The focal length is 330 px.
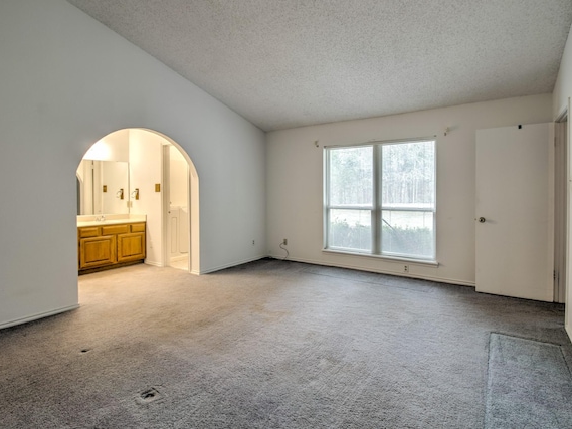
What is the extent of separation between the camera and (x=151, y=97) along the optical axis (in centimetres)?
430

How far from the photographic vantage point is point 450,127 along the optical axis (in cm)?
450

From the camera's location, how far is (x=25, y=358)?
2.50 metres

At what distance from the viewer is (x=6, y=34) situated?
305 centimetres

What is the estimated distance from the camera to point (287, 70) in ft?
13.7

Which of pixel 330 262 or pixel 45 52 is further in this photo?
pixel 330 262

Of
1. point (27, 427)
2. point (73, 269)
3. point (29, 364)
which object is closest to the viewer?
point (27, 427)

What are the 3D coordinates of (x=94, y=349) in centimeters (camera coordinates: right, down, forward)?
(-155, 110, 265)

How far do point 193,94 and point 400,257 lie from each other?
3.98 meters

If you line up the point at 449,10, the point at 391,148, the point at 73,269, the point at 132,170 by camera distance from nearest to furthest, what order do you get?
the point at 449,10
the point at 73,269
the point at 391,148
the point at 132,170

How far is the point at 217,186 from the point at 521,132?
4225 mm

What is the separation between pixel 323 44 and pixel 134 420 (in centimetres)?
370

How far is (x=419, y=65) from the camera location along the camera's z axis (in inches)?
146

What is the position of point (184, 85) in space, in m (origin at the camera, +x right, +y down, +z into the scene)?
(-1.48, -1.87, 4.73)

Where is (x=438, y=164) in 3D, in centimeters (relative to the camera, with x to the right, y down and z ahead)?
(216, -71, 460)

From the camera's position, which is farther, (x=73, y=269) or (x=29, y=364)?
(x=73, y=269)

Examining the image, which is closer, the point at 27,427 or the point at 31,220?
the point at 27,427

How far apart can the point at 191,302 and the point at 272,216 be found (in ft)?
9.55

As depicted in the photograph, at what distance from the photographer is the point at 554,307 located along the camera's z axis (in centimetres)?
357

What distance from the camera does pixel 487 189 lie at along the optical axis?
13.4 feet

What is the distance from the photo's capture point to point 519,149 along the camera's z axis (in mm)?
3871

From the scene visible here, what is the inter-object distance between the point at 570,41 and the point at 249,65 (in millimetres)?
3294

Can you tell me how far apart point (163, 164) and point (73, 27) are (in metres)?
2.41
